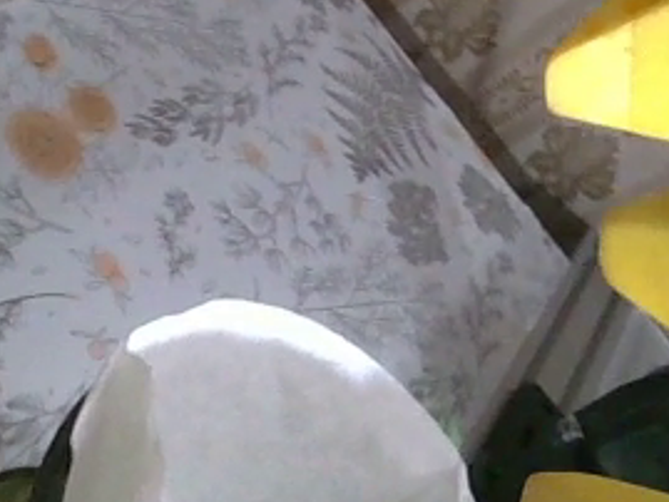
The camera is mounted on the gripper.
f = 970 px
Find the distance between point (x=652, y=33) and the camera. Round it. 24cm
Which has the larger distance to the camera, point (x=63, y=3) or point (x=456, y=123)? point (x=456, y=123)
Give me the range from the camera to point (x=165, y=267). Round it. 46cm
